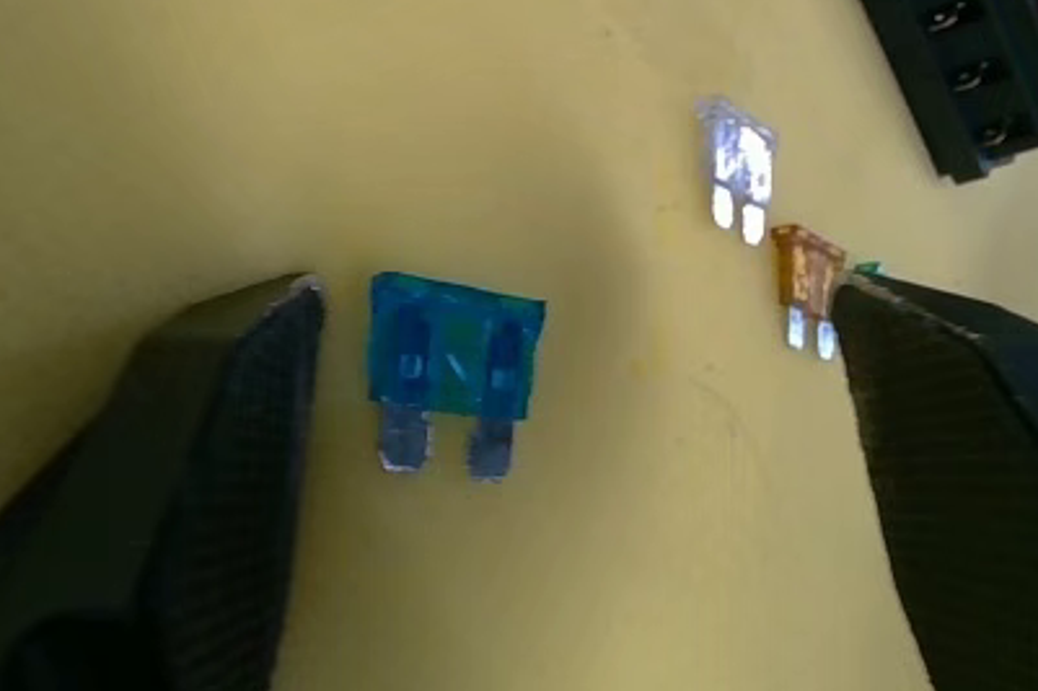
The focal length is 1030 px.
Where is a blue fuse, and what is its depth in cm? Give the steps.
Position in the image: (454, 368)
Edges: (368, 367), (529, 396)
Size in the image = sqrt((529 - 368)^2 + (396 - 367)^2) = 164 px
Physical size: about 1.7 cm
Depth = focal length * physical size / size in the image = 1030 * 1.7 / 164 = 10.7 cm
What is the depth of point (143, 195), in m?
0.085
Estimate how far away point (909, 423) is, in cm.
8.2
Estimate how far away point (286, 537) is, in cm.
7.5
